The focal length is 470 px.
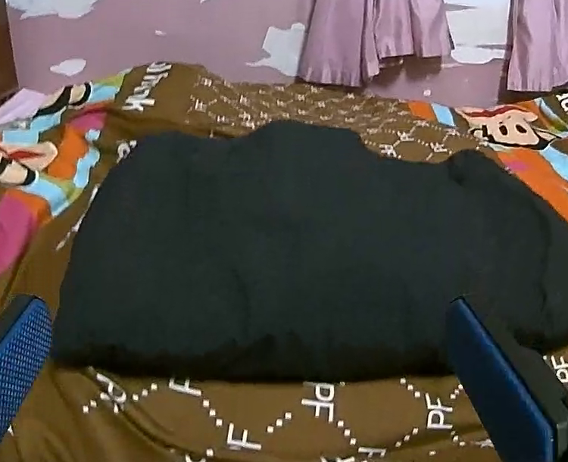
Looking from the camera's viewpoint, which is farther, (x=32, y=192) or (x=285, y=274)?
(x=32, y=192)

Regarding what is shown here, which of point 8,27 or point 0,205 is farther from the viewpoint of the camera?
point 8,27

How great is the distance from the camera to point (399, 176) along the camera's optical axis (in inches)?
18.80

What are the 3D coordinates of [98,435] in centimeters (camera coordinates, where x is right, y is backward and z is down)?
(-12.6, -29.0, 14.9)

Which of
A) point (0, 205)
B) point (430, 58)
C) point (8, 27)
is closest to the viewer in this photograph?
point (0, 205)

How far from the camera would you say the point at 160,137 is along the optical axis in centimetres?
48.5

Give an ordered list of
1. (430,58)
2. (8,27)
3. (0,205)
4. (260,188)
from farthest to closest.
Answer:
(430,58), (8,27), (0,205), (260,188)

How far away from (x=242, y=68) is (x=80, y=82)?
0.527 metres

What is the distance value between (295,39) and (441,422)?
4.120ft

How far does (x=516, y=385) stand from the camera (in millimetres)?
80

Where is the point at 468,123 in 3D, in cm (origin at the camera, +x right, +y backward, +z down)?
(54.8, -126.9, -30.1)

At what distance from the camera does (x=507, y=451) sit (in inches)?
3.13

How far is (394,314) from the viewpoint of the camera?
0.344 m

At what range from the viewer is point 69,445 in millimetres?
280

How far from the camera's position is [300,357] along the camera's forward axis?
1.098 ft

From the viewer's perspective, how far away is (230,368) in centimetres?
33.3

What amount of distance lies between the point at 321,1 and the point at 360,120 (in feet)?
1.579

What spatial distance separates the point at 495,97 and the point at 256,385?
152.0 cm

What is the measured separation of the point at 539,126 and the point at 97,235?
1.367 metres

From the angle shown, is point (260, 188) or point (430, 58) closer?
point (260, 188)

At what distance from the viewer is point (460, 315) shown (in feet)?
0.355

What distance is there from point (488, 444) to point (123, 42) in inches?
54.73

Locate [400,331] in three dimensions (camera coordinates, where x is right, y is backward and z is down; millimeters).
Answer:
(89, -345, 78)
